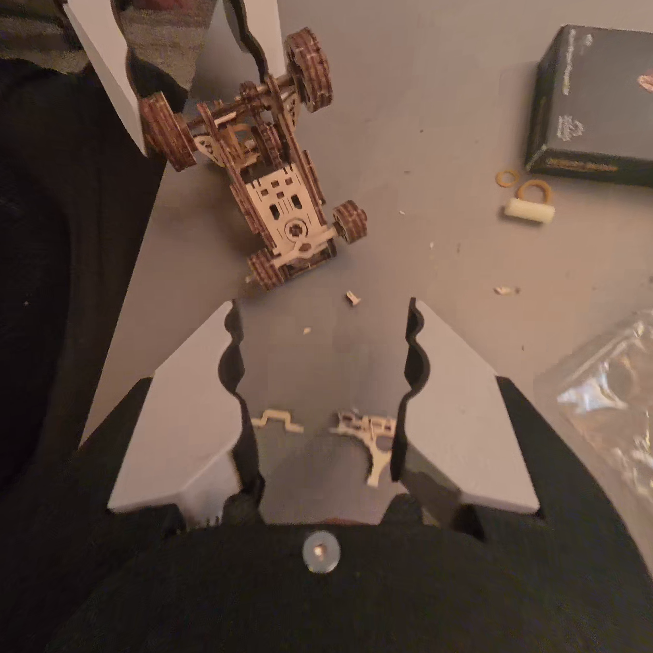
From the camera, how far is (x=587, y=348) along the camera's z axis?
0.602ft

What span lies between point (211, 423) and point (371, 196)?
0.611 feet

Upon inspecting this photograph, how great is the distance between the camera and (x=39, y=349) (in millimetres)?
197

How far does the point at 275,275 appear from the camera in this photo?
0.569 ft

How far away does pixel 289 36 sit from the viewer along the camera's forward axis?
153mm

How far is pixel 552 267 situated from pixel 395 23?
218 millimetres

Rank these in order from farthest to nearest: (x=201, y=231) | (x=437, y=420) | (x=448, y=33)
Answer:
(x=448, y=33)
(x=201, y=231)
(x=437, y=420)

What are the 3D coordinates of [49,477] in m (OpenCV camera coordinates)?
(-0.162, 0.088, 0.185)

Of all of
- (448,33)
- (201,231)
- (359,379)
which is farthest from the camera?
(448,33)

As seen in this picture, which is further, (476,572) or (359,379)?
(359,379)

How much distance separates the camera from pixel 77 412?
0.637 feet

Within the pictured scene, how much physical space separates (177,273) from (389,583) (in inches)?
8.24

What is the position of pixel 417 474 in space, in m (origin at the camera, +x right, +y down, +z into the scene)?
(0.020, 0.033, 0.070)

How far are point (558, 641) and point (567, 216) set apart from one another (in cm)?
23.0

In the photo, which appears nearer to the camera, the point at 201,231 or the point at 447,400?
the point at 447,400

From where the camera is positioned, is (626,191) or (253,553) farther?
(626,191)

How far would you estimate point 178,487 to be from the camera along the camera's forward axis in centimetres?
6.1

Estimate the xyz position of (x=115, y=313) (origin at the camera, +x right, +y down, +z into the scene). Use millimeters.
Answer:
(-138, -8, 208)

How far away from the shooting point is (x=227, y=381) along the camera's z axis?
3.76 inches

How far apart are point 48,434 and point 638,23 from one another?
0.48 meters

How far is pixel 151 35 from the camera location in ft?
3.95

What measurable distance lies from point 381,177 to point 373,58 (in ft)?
0.33

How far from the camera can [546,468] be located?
0.216ft
